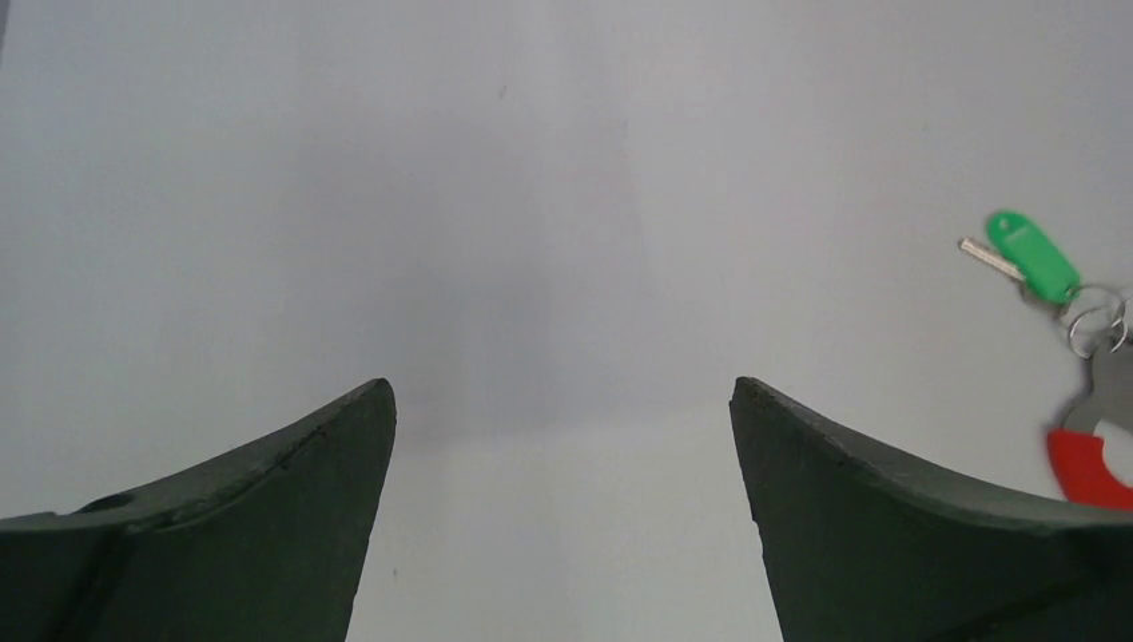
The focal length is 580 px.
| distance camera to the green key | 0.254 m |
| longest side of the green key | 0.048 m |
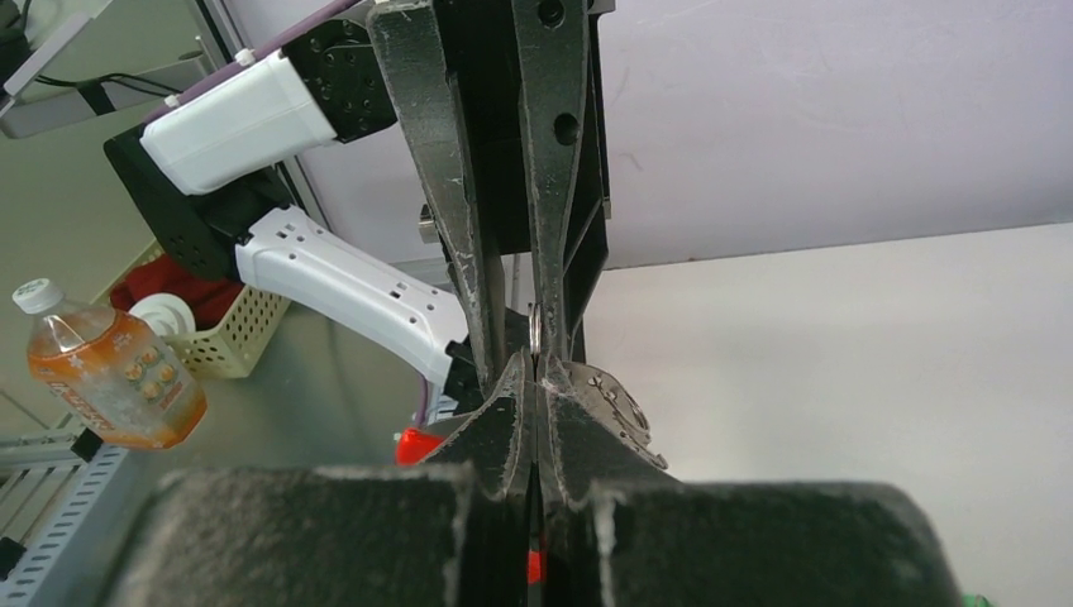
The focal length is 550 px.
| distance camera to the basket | 0.615 m |
